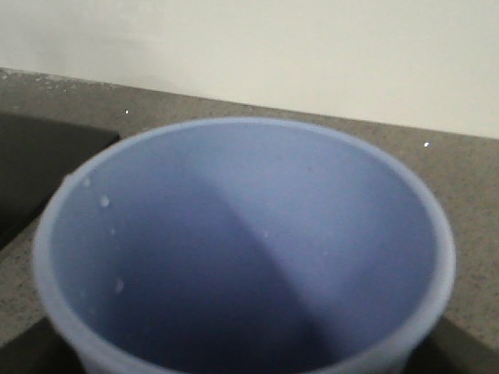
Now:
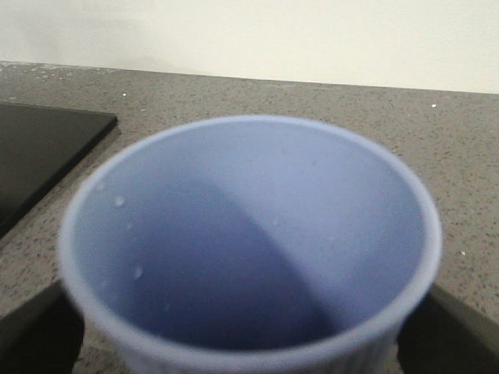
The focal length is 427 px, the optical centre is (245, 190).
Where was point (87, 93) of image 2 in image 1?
[90, 107]
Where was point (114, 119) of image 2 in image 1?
[116, 136]
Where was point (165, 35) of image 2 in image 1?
[170, 56]
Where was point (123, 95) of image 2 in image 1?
[126, 112]
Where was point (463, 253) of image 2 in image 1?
hidden
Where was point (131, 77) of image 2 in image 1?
[134, 94]
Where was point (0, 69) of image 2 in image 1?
[4, 77]
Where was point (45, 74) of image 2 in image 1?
[49, 85]
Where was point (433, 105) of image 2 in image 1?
[426, 144]
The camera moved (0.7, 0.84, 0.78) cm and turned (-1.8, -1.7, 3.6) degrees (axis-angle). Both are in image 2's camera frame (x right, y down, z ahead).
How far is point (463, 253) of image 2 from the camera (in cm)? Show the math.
Match in image 1: hidden, so can't triangulate
Depth ≈ 22.4 cm
